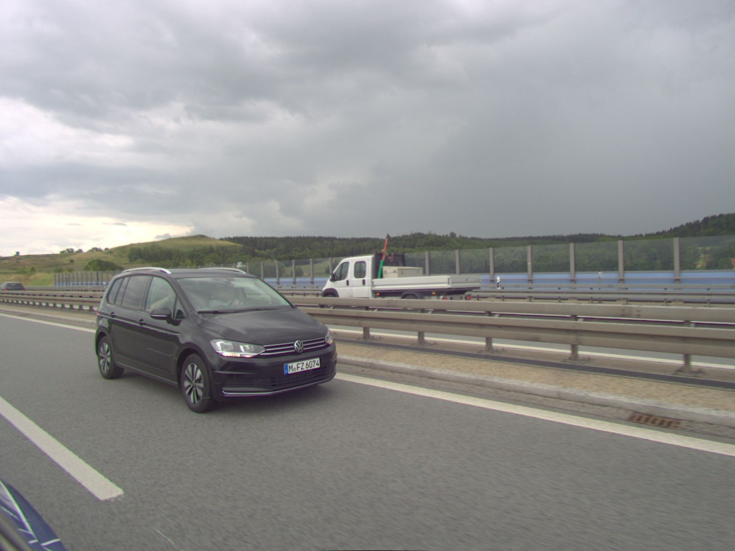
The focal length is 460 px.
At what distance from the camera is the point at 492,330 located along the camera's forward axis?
270 inches

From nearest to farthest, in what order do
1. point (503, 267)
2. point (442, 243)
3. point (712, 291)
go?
point (503, 267) < point (442, 243) < point (712, 291)

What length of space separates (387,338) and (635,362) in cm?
477

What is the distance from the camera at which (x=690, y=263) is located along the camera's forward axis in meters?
17.6

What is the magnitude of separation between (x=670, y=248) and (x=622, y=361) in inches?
570

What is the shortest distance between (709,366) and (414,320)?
4106mm

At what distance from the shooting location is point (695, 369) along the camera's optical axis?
553 cm

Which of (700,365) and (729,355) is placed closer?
(729,355)

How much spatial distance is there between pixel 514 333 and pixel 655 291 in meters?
13.7

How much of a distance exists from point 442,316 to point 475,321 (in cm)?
128

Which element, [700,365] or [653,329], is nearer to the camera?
[653,329]

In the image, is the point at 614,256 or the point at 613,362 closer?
the point at 613,362

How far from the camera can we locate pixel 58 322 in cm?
1867

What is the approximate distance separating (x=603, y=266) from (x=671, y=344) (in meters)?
15.9

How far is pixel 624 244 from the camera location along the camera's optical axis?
62.5ft

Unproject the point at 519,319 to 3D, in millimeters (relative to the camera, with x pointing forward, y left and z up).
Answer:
(6541, -2219, -612)

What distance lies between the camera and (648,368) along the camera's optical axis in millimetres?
5960

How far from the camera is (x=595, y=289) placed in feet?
61.9

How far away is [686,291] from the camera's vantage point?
57.8ft

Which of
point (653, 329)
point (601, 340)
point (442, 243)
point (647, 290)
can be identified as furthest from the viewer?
point (647, 290)

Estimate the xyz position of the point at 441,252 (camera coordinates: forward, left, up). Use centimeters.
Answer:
(1554, -258, 76)

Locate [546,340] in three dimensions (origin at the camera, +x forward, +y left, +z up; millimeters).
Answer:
(6261, -2502, -874)

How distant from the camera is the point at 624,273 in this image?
19.1 meters
